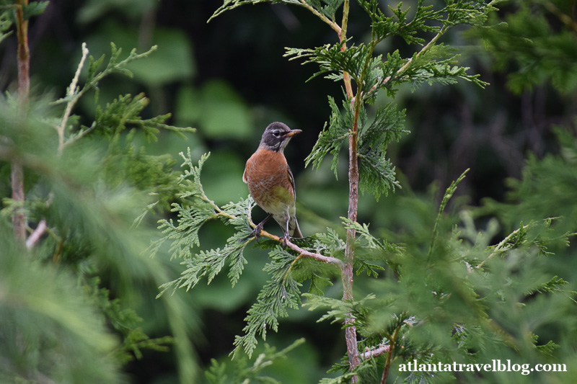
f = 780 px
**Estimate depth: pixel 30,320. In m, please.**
around 0.756 metres

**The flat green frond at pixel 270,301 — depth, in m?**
around 1.016 metres

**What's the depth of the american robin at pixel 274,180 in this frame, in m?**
around 1.393 metres

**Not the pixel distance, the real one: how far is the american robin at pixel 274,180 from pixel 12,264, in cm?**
around 69.2 centimetres

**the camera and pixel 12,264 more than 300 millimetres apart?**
yes

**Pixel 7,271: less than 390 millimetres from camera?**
no

